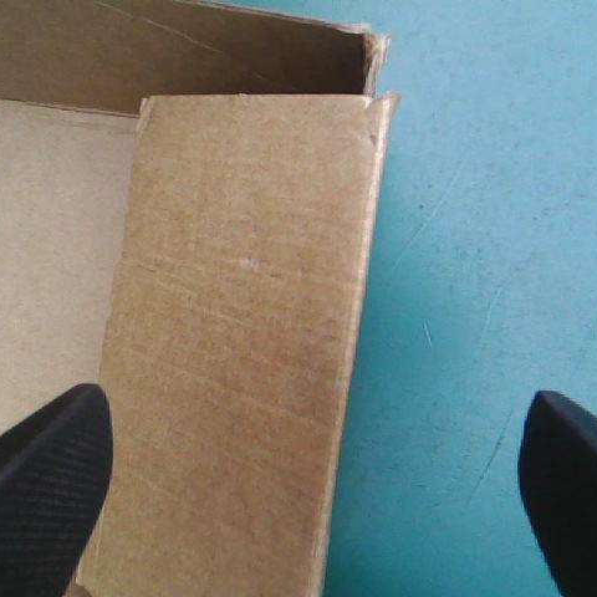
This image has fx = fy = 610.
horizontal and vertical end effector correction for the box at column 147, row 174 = left by 53 mm, up by 33 mm
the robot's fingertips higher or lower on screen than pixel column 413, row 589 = higher
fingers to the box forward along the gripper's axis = 89 mm
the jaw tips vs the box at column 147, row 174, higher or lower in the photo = lower
